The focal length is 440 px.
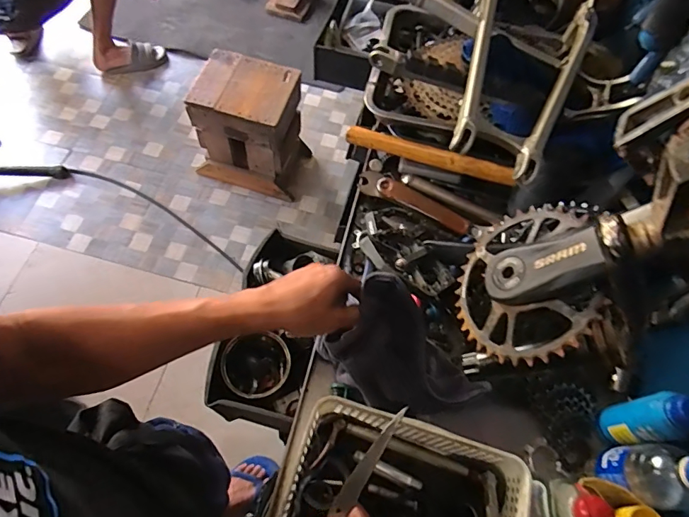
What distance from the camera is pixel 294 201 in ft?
5.558

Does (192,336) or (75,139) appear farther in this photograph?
(75,139)

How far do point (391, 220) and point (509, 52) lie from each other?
31.4 centimetres

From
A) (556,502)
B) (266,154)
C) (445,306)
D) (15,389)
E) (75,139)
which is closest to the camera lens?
(15,389)

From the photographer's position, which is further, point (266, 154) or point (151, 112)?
point (151, 112)

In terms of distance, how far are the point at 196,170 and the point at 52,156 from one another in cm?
54.5

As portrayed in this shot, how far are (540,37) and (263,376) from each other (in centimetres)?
75.2

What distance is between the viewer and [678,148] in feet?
0.606

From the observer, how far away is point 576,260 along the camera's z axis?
0.323 meters

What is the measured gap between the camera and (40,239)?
1.525 metres

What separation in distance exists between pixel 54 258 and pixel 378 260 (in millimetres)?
1434

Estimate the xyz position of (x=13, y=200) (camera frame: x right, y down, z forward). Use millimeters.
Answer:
(-1213, -214, 1582)

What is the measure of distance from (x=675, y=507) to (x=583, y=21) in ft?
2.212

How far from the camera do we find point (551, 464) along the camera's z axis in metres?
0.561

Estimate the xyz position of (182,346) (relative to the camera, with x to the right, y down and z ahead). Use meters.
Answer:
(-0.163, 0.089, 0.440)

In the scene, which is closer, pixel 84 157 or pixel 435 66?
pixel 435 66

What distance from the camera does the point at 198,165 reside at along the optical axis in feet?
5.601

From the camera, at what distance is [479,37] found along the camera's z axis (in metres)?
0.647

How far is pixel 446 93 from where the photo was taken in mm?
689

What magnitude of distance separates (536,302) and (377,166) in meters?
0.423

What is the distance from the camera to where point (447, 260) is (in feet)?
1.989

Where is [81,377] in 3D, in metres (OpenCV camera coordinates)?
(-0.244, 0.111, 0.402)

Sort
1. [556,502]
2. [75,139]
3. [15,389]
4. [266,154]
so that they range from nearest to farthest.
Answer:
[15,389] < [556,502] < [266,154] < [75,139]
